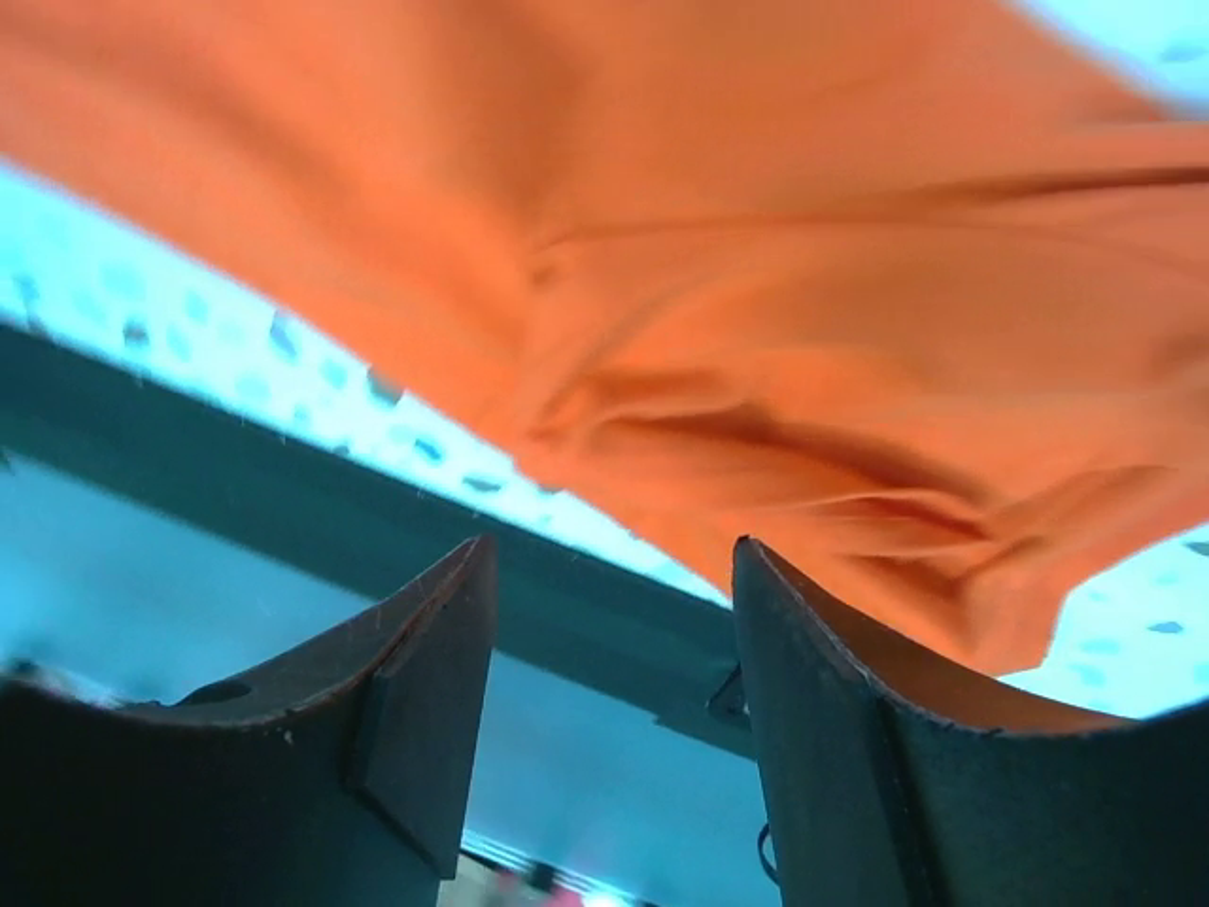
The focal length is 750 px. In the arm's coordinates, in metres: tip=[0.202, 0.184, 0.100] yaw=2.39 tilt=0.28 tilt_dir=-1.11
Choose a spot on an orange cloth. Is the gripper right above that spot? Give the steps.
Orange cloth: pixel (828, 278)
Going straight down, the gripper lands at: (695, 324)
Error right in the image ≈ 0.032 m
Error up in the image ≈ 0.017 m
Image right, in the arm's axes = (cos(yaw), sin(yaw)) = (cos(2.39), sin(2.39)) = (-0.731, 0.683)
Image up, in the arm's axes = (-sin(yaw), cos(yaw)) = (-0.683, -0.731)
Move = error right * image right + error up * image up = 0.032 * (-0.731, 0.683) + 0.017 * (-0.683, -0.731) = (-0.035, 0.009) m
Goal = tip + move = (0.202, 0.184) + (-0.035, 0.009) = (0.167, 0.193) m
Length of the move = sqrt((-0.035)^2 + 0.009^2) = 0.036 m
Lined up (within 0.02 m)? 0.036 >= 0.02, so no
